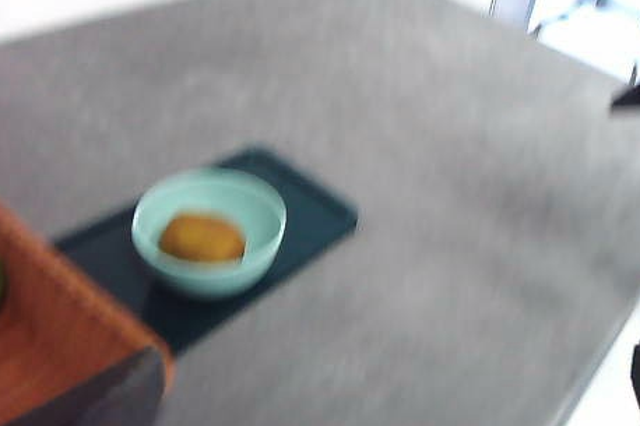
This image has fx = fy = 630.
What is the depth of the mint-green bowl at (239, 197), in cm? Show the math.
Physical size ≈ 12.3 cm
Edge pixels: (137, 208), (275, 253)
Size in the image = √((275 − 137)² + (253 − 208)²) = 145 px
Depth = focal length × physical size / size in the image = 630 × 12.3 / 145 = 53.4 cm
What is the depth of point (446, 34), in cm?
103.5
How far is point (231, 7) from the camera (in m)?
0.967
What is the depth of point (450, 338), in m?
0.548
